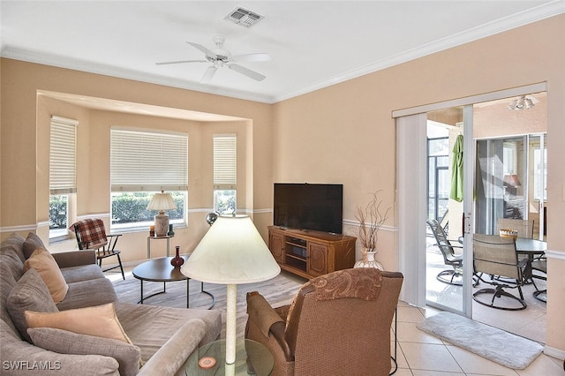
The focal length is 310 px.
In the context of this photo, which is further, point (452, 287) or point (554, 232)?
point (452, 287)

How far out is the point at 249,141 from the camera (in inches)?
226

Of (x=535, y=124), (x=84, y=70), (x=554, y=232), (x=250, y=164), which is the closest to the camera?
(x=554, y=232)

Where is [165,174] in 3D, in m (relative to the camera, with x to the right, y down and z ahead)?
(-2.15, -0.25, 5.72)

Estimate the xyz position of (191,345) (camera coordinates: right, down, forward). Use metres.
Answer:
(-0.52, 0.90, 1.78)

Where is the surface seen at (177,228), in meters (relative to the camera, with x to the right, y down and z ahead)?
(-1.95, 0.75, 5.81)

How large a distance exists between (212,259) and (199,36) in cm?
269

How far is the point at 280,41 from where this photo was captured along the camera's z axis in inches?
131

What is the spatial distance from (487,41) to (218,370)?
3.56 metres

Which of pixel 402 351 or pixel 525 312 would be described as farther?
pixel 525 312

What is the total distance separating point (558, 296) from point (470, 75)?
213cm

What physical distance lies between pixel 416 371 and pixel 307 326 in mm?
1323

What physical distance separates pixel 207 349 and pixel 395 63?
11.7 feet

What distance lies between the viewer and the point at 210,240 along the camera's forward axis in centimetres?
144

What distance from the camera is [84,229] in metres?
4.30

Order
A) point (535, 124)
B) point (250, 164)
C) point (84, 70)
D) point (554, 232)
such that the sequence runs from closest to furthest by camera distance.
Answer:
point (554, 232) < point (535, 124) < point (84, 70) < point (250, 164)

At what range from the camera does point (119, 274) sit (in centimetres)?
478

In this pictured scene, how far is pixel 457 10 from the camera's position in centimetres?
271

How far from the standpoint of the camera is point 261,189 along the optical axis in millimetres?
5699

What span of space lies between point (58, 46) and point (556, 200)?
5153 millimetres

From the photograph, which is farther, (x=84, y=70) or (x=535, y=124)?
(x=84, y=70)

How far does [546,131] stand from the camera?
8.89ft

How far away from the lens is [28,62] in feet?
12.0
